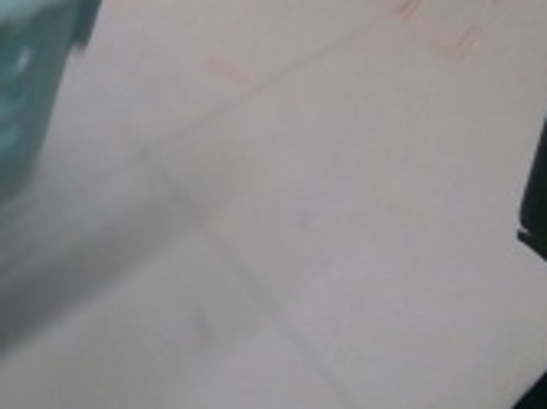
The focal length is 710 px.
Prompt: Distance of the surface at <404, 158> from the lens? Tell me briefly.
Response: 22.8 cm or so.

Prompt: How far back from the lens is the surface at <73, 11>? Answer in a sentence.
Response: I'd estimate 13.0 cm.

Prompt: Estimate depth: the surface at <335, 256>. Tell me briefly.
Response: Around 20.2 cm.

